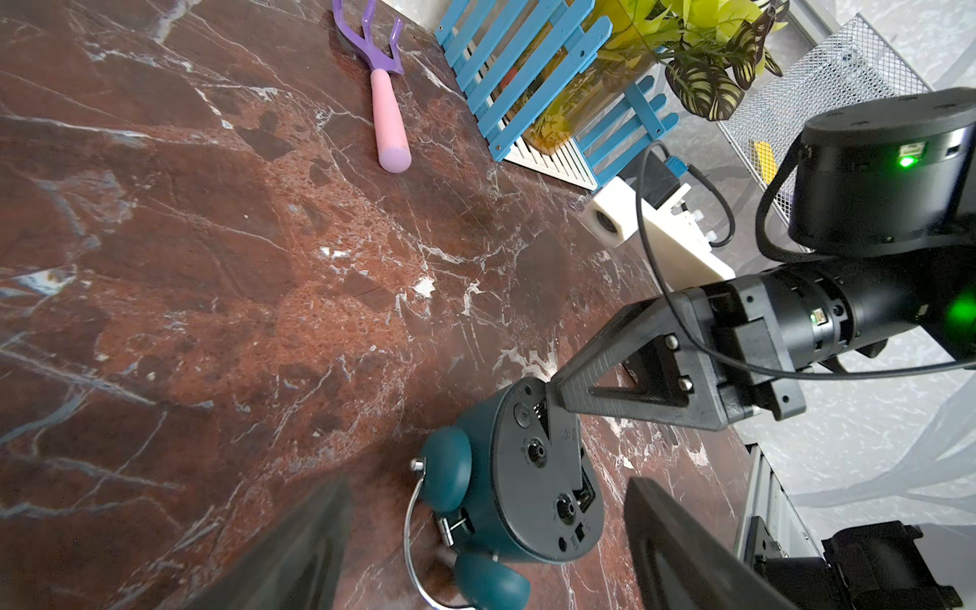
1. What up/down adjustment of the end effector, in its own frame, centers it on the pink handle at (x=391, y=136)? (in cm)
Up by 7.6cm
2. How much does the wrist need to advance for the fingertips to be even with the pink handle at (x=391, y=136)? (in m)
0.234m
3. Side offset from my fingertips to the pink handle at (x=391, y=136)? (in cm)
Left by 7.4cm
